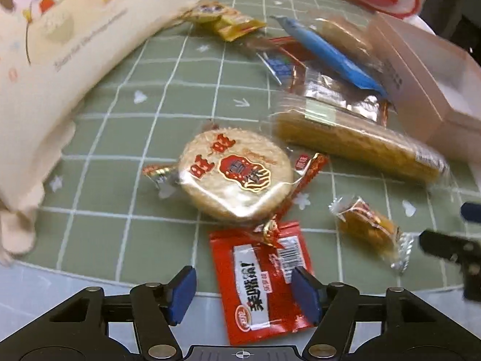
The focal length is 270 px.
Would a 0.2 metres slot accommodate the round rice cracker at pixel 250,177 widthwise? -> Yes.
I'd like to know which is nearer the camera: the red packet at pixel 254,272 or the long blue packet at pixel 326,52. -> The red packet.
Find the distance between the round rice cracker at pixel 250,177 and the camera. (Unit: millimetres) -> 177 millimetres.
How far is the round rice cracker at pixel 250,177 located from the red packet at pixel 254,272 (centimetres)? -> 6.1 centimetres.
